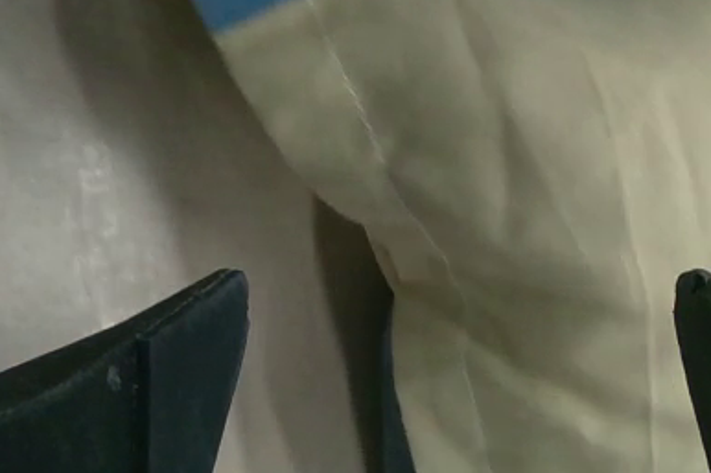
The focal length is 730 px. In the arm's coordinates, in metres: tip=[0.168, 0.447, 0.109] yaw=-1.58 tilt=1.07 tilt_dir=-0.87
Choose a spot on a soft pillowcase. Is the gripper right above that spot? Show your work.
Soft pillowcase: at (564, 124)
Going straight down, the gripper lands at: (185, 208)
Gap right in the picture ~ 0.030 m
Gap up in the picture ~ 0.029 m
Picture right, in the arm's axes = (cos(yaw), sin(yaw)) = (cos(-1.58), sin(-1.58)) = (-0.009, -1.000)
Picture up, in the arm's axes = (-sin(yaw), cos(yaw)) = (1.000, -0.009)
Move = gap right * picture right + gap up * picture up = 0.030 * (-0.009, -1.000) + 0.029 * (1.000, -0.009) = (0.029, -0.030) m
Target = tip + move = (0.168, 0.447) + (0.029, -0.030) = (0.197, 0.417) m
Distance to move = sqrt(0.029**2 + (-0.030)**2) = 0.042 m
Lined up (within 0.02 m)? 0.042 >= 0.02, so no
